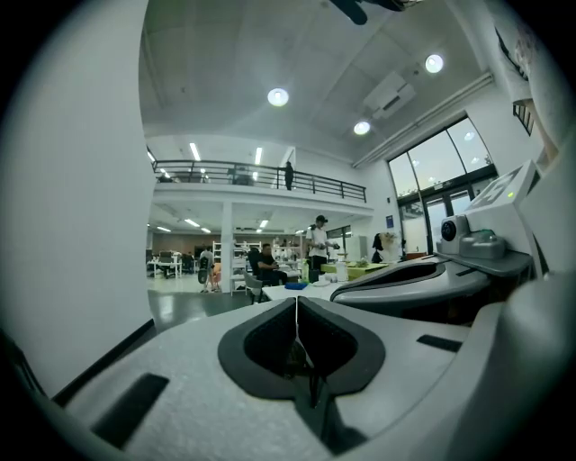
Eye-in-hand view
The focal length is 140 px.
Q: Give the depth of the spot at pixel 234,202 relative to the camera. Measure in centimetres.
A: 335.6
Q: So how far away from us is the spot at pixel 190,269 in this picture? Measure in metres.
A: 6.120
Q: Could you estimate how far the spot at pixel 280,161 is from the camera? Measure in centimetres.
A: 614.9
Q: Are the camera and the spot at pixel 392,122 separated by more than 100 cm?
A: yes
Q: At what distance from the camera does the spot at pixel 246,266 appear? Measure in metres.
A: 3.391
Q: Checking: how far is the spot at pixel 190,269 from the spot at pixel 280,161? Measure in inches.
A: 287.2
